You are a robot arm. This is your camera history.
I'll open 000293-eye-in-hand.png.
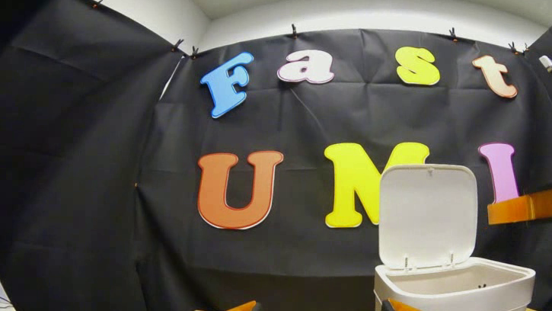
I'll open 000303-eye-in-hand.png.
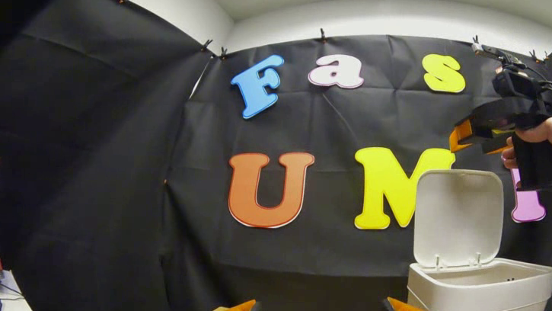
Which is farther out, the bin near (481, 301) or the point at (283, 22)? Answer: point at (283, 22)
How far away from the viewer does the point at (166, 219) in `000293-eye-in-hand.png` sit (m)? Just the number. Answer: 0.754
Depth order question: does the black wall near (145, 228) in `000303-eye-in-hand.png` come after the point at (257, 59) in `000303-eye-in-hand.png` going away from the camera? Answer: No
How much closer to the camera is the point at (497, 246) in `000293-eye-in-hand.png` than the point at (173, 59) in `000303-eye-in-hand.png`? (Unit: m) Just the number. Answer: 0.429
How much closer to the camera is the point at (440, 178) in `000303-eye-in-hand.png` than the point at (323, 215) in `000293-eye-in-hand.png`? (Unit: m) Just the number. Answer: 0.344
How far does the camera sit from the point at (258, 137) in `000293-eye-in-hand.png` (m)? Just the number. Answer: 0.863
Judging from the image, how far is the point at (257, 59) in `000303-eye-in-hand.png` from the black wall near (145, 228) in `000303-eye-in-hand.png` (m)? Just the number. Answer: 0.916
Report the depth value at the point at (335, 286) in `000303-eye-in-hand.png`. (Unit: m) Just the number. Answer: 0.596
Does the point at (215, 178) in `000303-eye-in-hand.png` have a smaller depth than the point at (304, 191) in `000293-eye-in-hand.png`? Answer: No
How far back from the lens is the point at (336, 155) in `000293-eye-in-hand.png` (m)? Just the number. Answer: 0.756
